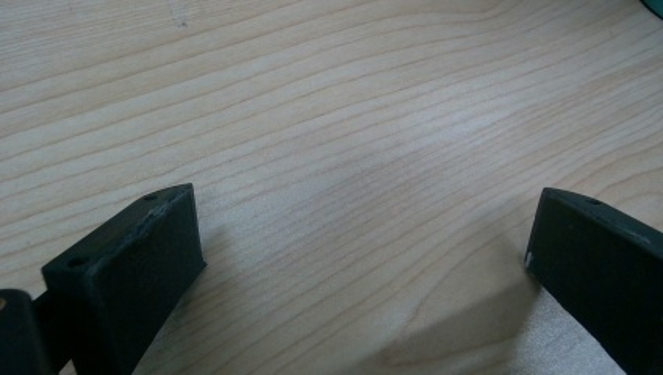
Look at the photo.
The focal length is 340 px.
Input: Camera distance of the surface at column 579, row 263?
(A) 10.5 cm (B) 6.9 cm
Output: (B) 6.9 cm
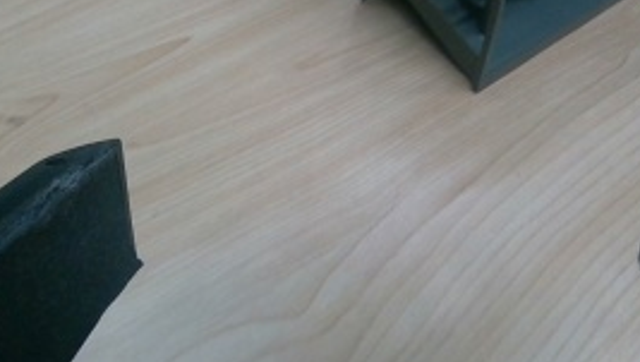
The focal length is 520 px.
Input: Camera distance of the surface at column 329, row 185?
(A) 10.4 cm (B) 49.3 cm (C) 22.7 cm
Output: (C) 22.7 cm
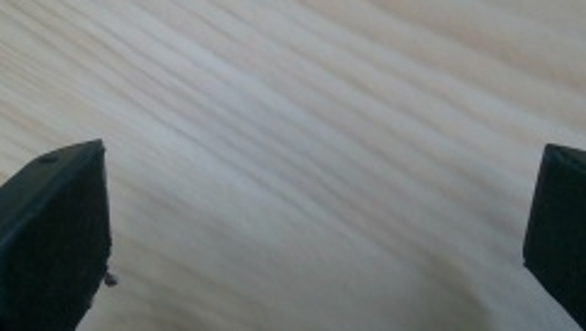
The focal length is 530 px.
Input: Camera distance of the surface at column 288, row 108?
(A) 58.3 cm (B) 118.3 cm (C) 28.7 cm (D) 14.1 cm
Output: (D) 14.1 cm
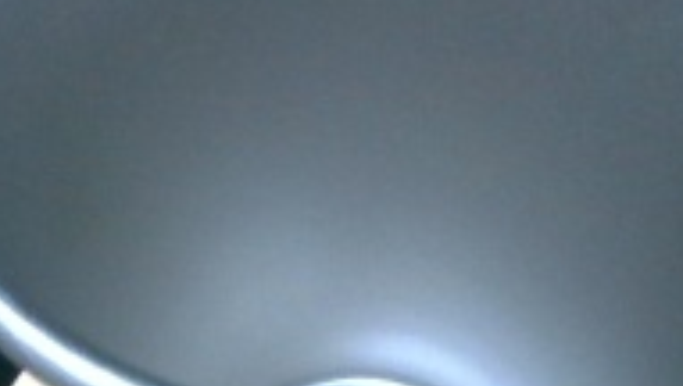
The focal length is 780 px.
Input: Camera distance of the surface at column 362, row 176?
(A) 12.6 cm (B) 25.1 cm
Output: (A) 12.6 cm
